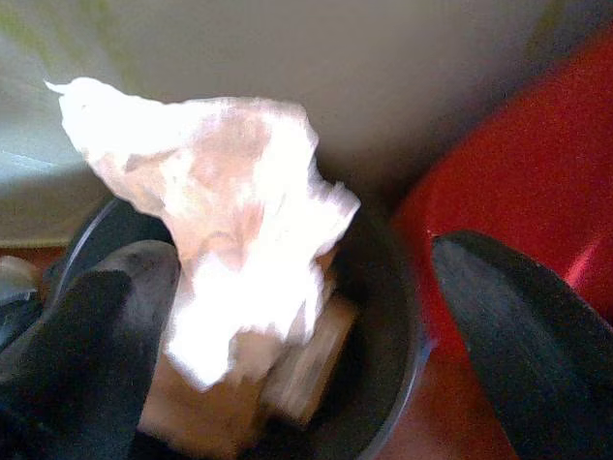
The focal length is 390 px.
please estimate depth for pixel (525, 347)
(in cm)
6.9
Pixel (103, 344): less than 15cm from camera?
yes
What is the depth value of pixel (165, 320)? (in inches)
3.7
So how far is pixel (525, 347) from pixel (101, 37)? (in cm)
25.7
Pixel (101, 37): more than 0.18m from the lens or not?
yes
